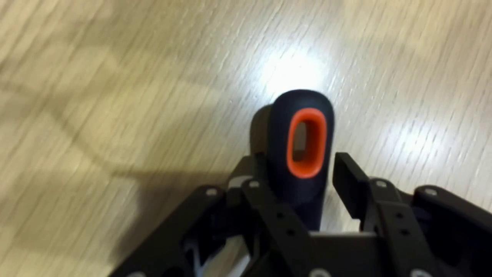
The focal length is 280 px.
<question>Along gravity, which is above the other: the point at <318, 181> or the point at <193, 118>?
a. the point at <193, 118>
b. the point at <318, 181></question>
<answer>b</answer>
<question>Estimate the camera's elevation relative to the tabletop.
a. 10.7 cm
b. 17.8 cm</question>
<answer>b</answer>
